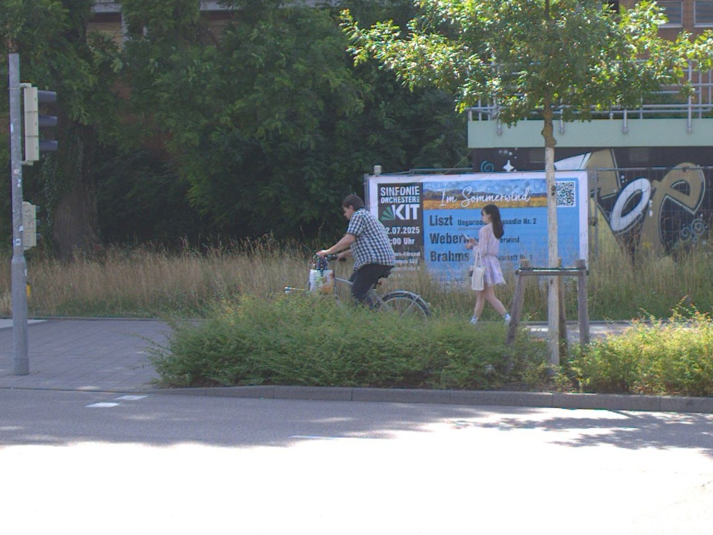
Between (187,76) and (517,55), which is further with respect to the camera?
(187,76)

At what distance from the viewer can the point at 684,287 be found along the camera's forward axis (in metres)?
25.4

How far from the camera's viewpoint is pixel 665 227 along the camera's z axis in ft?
92.2

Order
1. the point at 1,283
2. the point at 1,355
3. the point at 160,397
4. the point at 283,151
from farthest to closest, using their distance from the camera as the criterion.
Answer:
the point at 283,151
the point at 1,283
the point at 1,355
the point at 160,397

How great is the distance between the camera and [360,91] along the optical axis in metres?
31.0

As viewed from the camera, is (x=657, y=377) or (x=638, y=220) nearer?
(x=657, y=377)

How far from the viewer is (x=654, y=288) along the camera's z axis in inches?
1005

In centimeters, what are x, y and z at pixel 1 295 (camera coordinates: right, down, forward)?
(-544, 43, 2917)

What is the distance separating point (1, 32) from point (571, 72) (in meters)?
13.3

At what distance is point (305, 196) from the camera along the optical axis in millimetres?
36319

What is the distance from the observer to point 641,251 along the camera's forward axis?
26478 mm

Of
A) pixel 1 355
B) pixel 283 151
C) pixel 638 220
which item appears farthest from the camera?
pixel 283 151

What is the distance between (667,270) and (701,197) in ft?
8.17

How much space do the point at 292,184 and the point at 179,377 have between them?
1693 centimetres

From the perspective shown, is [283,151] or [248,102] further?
[283,151]

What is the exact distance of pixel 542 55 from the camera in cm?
1768

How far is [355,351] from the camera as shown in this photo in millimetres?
18420

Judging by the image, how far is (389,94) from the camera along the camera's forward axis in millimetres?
36261

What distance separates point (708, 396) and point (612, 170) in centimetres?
1049

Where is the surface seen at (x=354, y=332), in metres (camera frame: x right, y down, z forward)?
(-0.02, 0.64, 18.72)

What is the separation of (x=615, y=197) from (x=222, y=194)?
39.0ft

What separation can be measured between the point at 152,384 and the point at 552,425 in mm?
5216

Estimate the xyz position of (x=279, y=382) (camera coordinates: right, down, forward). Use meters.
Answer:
(-0.77, 1.13, 18.81)
